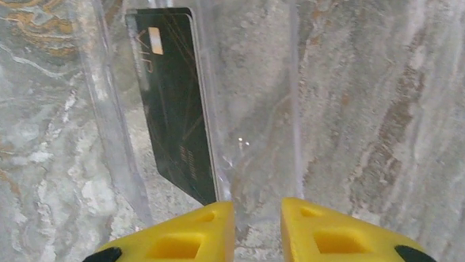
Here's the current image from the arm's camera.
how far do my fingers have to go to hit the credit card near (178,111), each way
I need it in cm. Left: 3.3 cm, up: 0.9 cm, forward: 4.8 cm.
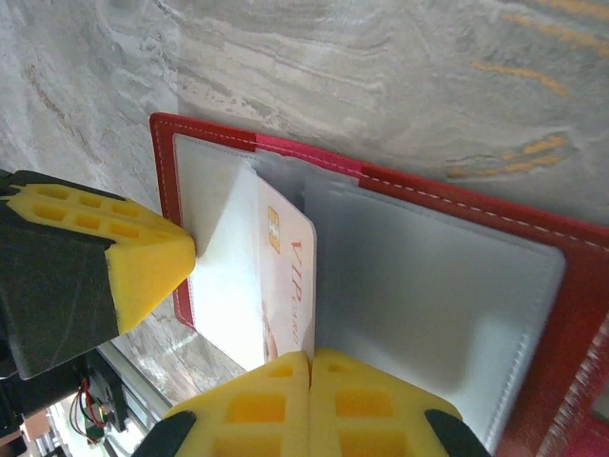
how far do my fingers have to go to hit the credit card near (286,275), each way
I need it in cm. Left: 0.6 cm, up: 1.4 cm, forward: 2.1 cm.
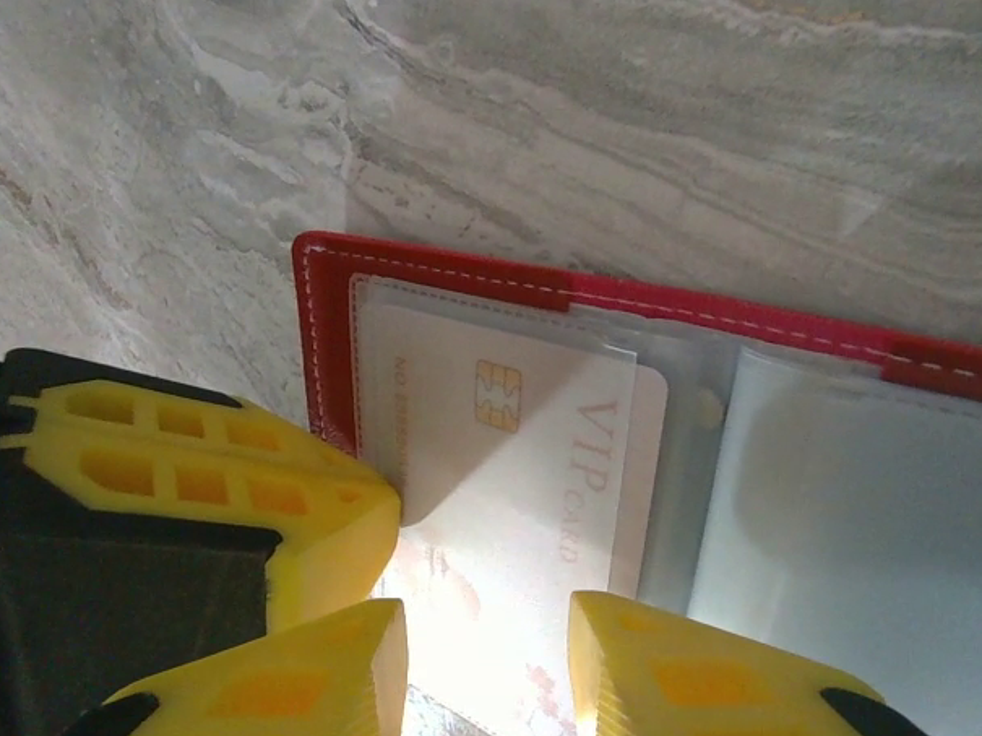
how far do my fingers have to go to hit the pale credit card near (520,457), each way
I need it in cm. Right: 0.6 cm, up: 1.5 cm, forward: 2.2 cm.
